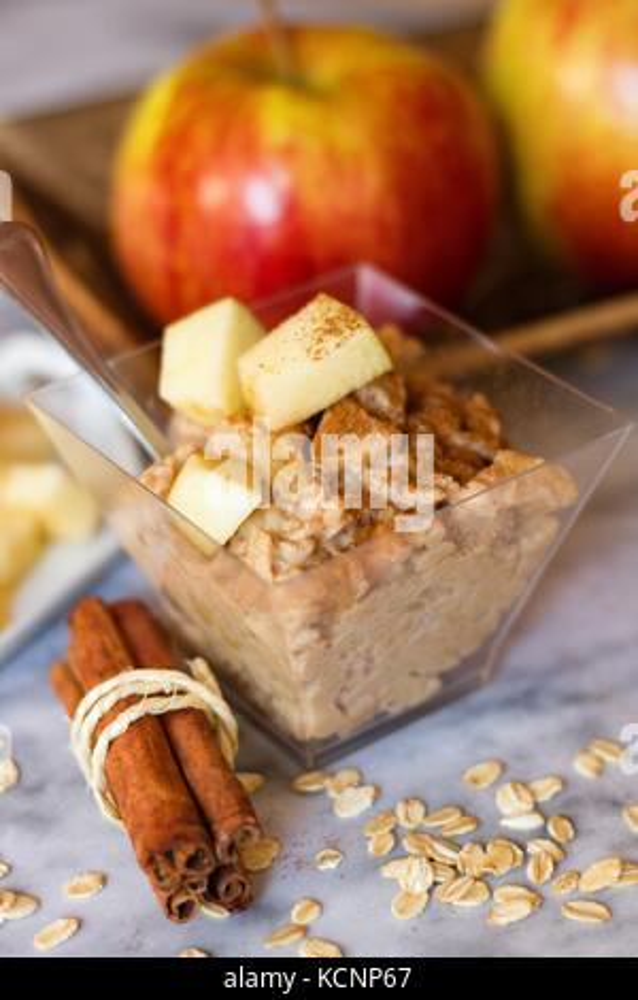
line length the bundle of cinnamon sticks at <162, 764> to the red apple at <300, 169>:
14.3 centimeters
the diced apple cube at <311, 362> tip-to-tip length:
2.5 centimeters
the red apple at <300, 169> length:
7.9 centimeters
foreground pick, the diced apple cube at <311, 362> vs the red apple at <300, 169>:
the diced apple cube
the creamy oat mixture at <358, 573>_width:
7.0 centimeters
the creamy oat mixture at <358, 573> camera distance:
37.5 centimeters
